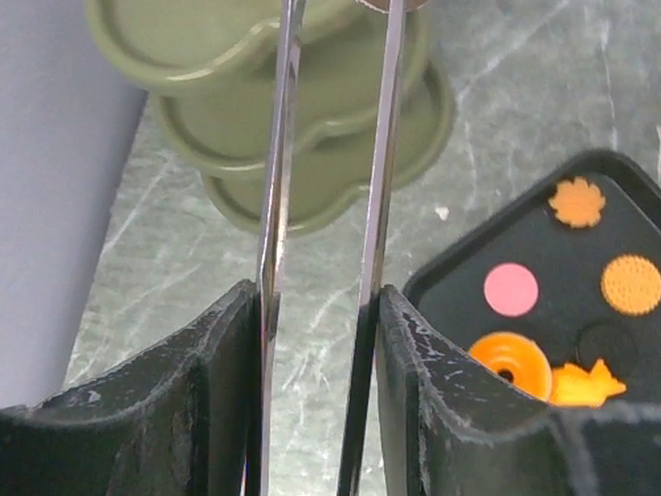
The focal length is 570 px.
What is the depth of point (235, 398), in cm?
11.0
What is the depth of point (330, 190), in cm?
53.1
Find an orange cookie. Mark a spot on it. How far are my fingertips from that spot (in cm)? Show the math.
Where the fingertips would meet: pixel (319, 289), depth ≈ 14.9 cm
Orange cookie: pixel (631, 277), depth ≈ 47.0 cm
Ahead = object depth - fingertip depth = 47.0 - 14.9 = 32.1 cm
Right of the fingertips ≈ 24.4 cm
Down from the fingertips ≈ 2.8 cm
Straight-line distance = sqrt(ahead^2 + right^2 + down^2) = sqrt(32.1^2 + 24.4^2 + 2.8^2) = 40.4 cm
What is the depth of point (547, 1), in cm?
55.2
